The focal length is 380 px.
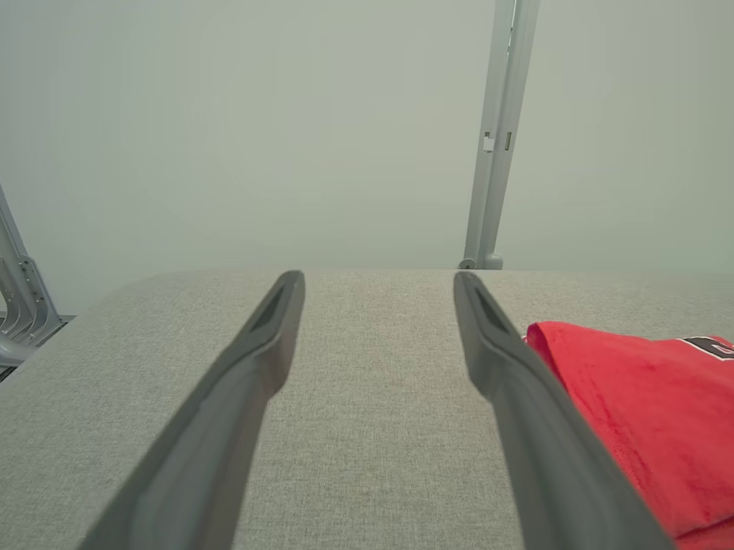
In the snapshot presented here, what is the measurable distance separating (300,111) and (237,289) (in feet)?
1.264

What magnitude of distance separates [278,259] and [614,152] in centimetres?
70.7

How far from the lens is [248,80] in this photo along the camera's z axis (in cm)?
63.9

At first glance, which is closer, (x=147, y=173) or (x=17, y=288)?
(x=147, y=173)

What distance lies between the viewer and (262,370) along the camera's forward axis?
0.077 metres

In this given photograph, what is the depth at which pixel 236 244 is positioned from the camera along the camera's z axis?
79.3cm

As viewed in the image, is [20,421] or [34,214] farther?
[34,214]

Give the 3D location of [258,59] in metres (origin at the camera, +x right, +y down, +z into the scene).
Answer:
(-0.187, -0.372, 0.622)

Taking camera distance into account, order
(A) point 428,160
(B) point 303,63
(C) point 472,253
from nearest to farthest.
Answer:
1. (B) point 303,63
2. (A) point 428,160
3. (C) point 472,253

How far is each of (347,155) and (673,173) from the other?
649mm

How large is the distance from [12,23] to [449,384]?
902mm

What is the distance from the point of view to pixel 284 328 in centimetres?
8.6

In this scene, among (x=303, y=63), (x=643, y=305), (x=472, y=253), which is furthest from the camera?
(x=472, y=253)

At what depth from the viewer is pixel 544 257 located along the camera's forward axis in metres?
0.819

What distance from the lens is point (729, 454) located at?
20.4 cm

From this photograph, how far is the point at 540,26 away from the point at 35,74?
0.894m

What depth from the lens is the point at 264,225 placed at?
0.771 metres

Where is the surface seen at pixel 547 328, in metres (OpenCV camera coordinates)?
(0.130, 0.039, 0.269)

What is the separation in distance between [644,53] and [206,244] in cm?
90.7

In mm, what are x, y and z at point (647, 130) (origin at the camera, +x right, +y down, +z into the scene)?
(529, -274, 680)

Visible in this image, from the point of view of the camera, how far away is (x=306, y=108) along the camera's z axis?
2.167 ft

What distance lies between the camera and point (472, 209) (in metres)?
0.756
